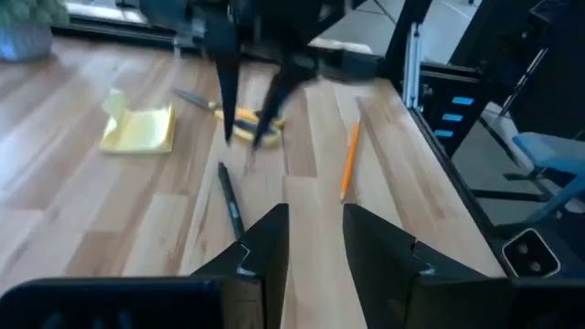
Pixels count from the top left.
If motion from the pen at pixel (229, 196)'s position to the pencil at pixel (349, 159)'s position continued one more equal step, would it end up to the left or right of the pencil at pixel (349, 159)?

right

Would pushing the pen at pixel (229, 196) to the right, as seen from the camera, move it toward the pencil at pixel (349, 159)?

yes

